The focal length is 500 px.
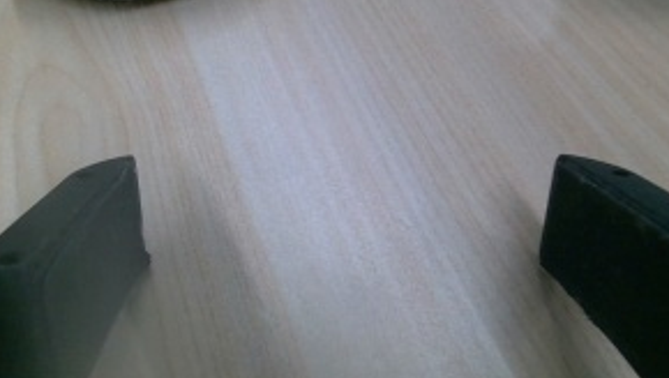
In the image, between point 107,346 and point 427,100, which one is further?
point 427,100

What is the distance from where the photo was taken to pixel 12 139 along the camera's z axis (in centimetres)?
11.1

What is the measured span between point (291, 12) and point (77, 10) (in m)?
0.059

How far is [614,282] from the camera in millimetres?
76

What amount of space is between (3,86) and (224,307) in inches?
3.14

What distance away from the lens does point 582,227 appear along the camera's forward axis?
82 mm

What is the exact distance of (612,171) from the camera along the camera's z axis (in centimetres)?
8.2

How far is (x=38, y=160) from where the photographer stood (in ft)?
0.357

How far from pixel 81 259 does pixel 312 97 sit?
0.069m

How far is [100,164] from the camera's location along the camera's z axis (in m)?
0.082

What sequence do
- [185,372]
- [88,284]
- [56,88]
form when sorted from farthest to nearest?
[56,88] > [185,372] > [88,284]

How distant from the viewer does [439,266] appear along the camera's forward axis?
0.104m

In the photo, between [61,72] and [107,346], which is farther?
[61,72]

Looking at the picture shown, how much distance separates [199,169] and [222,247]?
19 mm

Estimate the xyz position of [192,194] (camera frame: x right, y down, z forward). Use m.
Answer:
(-0.031, 0.001, 0.108)

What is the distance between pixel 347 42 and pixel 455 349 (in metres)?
0.076

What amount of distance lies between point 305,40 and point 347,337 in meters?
0.074

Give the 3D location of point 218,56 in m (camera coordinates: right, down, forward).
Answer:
(-0.030, -0.034, 0.124)

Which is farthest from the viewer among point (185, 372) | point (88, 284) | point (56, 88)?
point (56, 88)

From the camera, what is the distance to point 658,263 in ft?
0.224

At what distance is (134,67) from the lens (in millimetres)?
121

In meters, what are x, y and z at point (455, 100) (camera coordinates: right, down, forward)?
(0.029, -0.021, 0.122)

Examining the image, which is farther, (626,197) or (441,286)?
(441,286)
